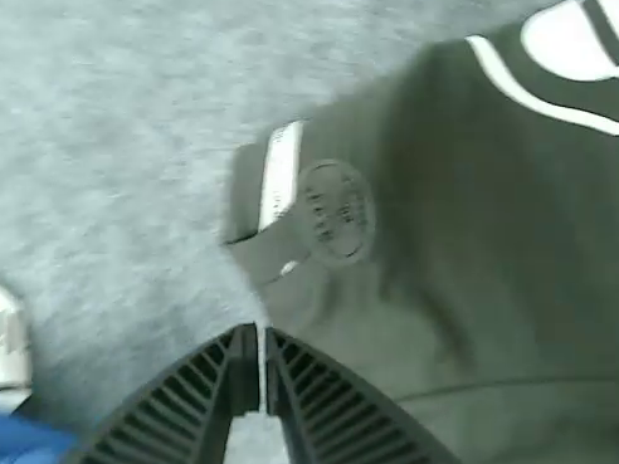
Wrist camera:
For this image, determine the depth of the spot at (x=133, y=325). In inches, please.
Roughly 9.5 inches.
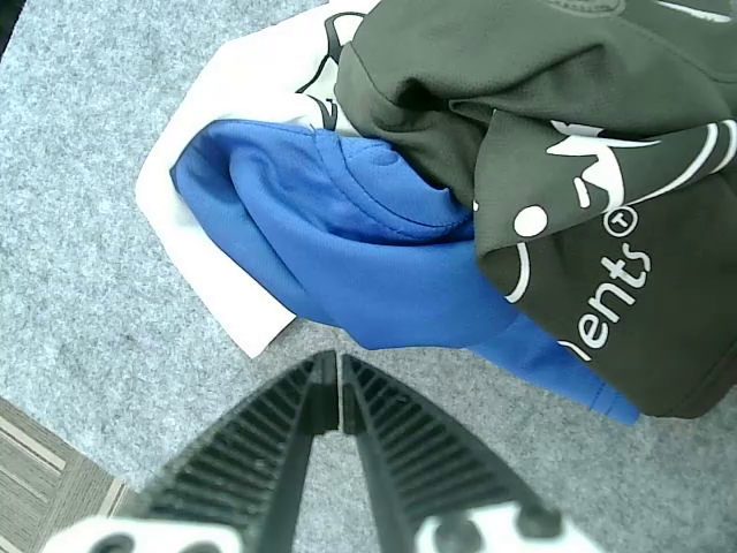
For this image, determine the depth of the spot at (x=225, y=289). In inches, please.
Roughly 9.2 inches.
